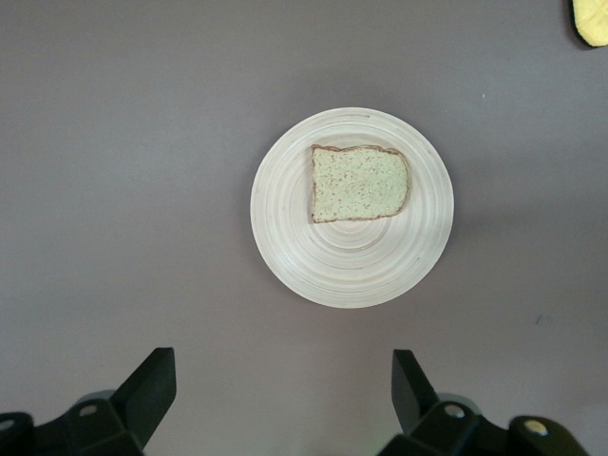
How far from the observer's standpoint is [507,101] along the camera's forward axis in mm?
550

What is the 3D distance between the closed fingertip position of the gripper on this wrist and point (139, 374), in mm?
62

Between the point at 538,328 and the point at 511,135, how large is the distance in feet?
1.07

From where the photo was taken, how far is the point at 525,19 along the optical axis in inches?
20.73

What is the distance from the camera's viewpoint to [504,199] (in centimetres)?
57.9

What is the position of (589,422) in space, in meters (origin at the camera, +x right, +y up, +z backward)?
(0.500, -0.337, -0.649)

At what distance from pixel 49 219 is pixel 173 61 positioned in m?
0.33

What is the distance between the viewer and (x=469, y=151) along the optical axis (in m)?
0.57

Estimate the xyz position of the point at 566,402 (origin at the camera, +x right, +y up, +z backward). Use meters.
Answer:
(0.457, -0.300, -0.643)

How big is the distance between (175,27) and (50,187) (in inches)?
12.80

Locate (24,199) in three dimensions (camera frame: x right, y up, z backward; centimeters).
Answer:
(-46.5, 5.3, -59.9)

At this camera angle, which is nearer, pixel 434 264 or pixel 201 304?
pixel 434 264

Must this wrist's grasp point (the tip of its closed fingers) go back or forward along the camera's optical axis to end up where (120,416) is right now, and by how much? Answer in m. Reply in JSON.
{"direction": "back", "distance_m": 0.053}

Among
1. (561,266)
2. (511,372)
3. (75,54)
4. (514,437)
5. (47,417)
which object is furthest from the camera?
(47,417)

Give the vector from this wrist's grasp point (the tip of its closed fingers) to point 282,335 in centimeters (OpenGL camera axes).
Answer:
(-3.2, -11.7, -47.2)

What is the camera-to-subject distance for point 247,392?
65.8 cm

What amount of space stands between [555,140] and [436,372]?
424 mm

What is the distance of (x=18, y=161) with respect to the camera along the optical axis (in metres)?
0.59

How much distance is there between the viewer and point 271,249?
0.57 meters

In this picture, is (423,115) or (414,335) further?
(414,335)

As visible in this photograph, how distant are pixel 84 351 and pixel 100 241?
207mm

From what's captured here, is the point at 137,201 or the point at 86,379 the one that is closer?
the point at 137,201

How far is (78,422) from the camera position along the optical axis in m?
0.10

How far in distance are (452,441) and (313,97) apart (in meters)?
0.54

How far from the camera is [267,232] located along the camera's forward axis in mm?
571

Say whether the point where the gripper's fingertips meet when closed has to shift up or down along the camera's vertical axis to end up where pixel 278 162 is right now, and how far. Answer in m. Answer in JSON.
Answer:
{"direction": "up", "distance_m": 0.165}

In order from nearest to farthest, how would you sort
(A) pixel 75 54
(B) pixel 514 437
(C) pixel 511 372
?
(B) pixel 514 437, (A) pixel 75 54, (C) pixel 511 372
